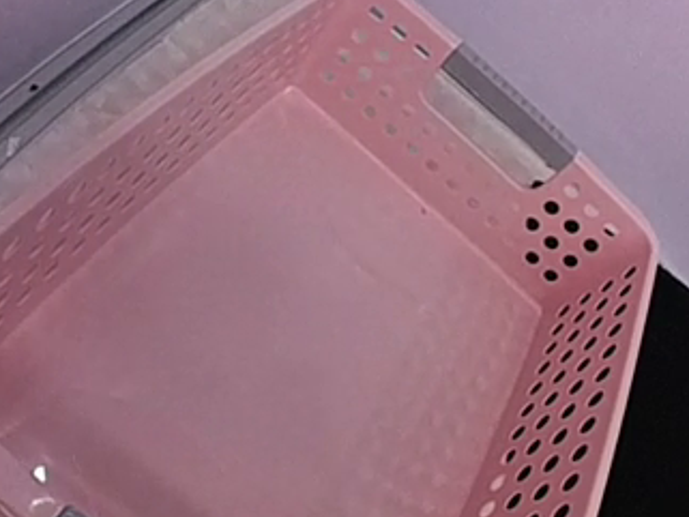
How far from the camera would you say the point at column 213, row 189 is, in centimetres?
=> 34.3 centimetres
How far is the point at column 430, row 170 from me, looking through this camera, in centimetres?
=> 39.9 centimetres
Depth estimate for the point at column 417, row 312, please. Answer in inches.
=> 14.5 inches
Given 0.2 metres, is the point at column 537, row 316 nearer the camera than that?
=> No
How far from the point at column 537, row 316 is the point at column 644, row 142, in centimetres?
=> 18.1 centimetres
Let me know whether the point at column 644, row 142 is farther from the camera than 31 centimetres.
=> Yes
